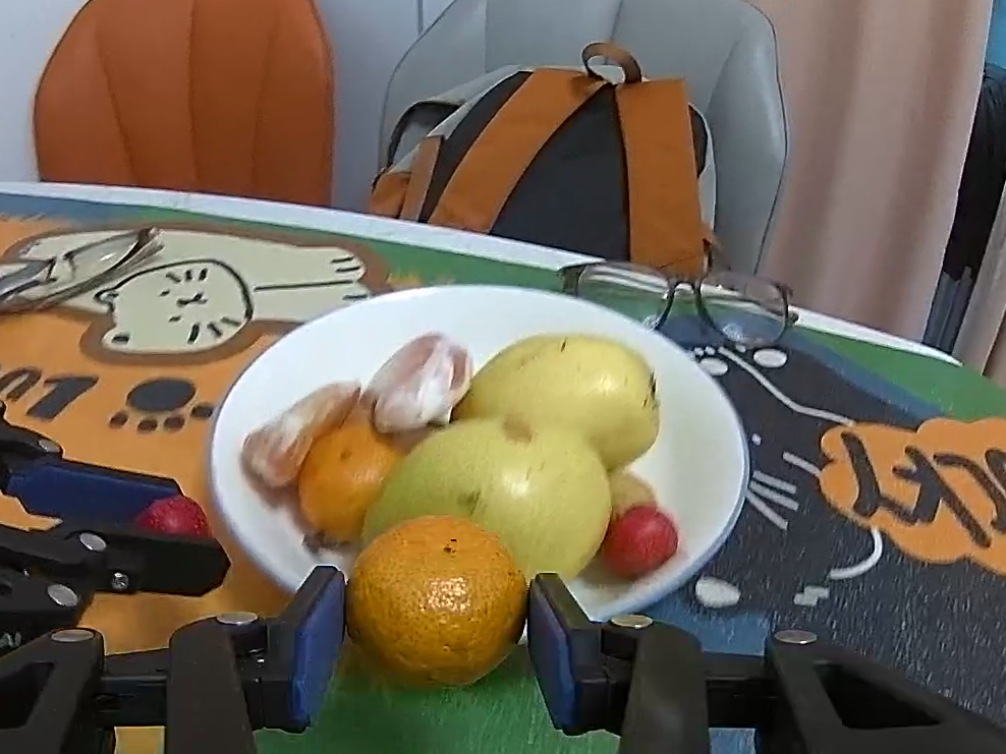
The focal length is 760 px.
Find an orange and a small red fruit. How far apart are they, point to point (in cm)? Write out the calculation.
Orange: pixel (438, 593), depth ≈ 13.8 cm
Small red fruit: pixel (641, 538), depth ≈ 24.0 cm
Difference in the image plane ≈ 6.7 cm
Depth difference = 24.0 - 13.8 = 10.2 cm
Total distance = √(difference in the image plane² + depth difference²) = √(6.7² + 10.2²) = 12.2 cm
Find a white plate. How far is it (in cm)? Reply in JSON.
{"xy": [692, 464], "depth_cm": 27.9}
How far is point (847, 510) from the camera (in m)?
0.296
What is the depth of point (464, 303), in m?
0.361
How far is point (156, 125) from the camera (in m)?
1.056
